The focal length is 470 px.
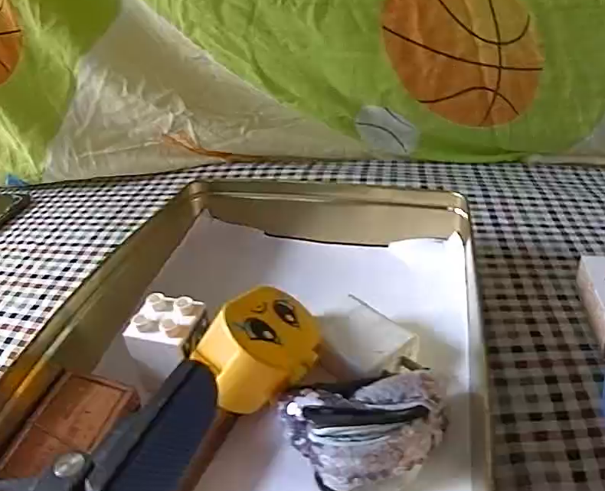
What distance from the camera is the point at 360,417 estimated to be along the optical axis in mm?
163

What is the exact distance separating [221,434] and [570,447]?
157 millimetres

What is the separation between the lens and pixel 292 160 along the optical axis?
0.485 metres

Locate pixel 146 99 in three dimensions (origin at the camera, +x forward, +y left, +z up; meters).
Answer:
(0.440, 0.163, 0.143)

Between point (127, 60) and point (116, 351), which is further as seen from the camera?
point (127, 60)

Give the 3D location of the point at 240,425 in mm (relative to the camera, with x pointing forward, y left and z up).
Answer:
(203, 31, -82)

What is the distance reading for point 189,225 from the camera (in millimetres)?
336

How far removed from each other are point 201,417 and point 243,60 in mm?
374

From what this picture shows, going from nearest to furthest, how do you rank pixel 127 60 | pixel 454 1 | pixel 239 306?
1. pixel 239 306
2. pixel 454 1
3. pixel 127 60

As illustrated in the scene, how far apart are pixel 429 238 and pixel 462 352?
0.337 ft

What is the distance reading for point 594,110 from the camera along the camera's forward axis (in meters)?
0.389

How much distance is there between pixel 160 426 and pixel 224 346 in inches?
3.61

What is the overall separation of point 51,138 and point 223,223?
0.257 meters

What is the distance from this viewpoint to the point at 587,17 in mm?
341

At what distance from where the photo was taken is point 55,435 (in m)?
0.173

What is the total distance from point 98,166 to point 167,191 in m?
0.092

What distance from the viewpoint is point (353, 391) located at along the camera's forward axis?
0.179 m

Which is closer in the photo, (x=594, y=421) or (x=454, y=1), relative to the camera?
(x=594, y=421)

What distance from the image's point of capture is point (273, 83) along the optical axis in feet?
1.393

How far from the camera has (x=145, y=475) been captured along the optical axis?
8.1 centimetres

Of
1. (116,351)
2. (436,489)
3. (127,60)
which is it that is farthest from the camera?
(127,60)

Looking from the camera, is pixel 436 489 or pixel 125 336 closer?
pixel 436 489

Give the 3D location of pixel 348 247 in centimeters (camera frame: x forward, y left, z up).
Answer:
(32.9, -3.3, -0.1)
